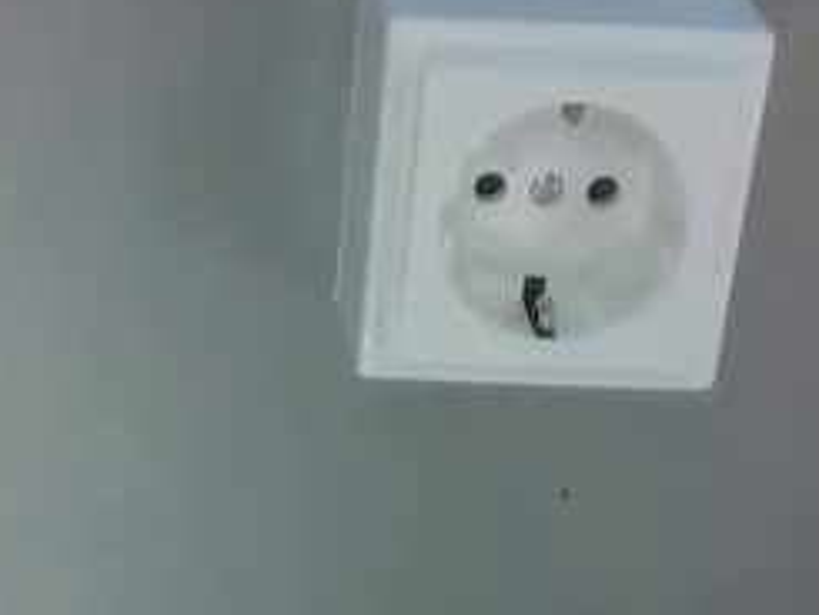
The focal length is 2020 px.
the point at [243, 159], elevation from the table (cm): 0.0
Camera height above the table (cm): 35.5
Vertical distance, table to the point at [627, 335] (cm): 5.3
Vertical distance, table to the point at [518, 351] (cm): 5.3
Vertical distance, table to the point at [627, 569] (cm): 0.0
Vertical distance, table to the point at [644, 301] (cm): 5.2
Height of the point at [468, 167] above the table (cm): 4.2
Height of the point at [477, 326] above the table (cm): 5.2
